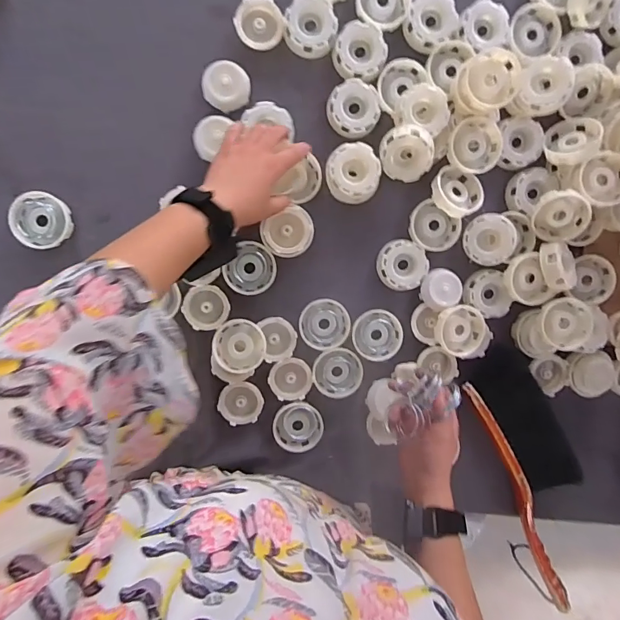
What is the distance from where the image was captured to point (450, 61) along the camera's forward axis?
0.531 m

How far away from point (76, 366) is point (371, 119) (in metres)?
0.430

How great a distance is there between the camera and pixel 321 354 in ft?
1.829

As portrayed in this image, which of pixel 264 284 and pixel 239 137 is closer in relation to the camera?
pixel 239 137

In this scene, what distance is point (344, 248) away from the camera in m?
0.553

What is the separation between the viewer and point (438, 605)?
287 mm

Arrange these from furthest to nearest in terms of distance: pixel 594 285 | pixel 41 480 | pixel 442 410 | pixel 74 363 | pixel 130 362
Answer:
pixel 594 285 → pixel 442 410 → pixel 130 362 → pixel 74 363 → pixel 41 480

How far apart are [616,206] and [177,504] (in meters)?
0.595

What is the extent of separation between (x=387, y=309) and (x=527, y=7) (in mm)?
411

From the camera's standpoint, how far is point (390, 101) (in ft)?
1.762

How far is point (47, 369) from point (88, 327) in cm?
4.4

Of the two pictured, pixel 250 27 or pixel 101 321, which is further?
pixel 250 27

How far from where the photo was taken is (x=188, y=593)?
0.219 metres

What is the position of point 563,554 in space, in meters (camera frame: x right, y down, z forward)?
(0.834, 0.805, 1.416)

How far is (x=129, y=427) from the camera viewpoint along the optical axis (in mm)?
351

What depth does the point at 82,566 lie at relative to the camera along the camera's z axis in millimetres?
198

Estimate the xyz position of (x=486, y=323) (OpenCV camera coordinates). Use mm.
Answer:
(234, 18, 571)

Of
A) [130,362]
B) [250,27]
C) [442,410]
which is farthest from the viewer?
[250,27]

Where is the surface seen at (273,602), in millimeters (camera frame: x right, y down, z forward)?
(-21, 164, 242)

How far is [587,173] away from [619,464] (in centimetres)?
42.3

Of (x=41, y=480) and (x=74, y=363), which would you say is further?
(x=74, y=363)

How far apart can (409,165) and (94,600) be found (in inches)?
19.78

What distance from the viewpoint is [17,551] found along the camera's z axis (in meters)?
0.191
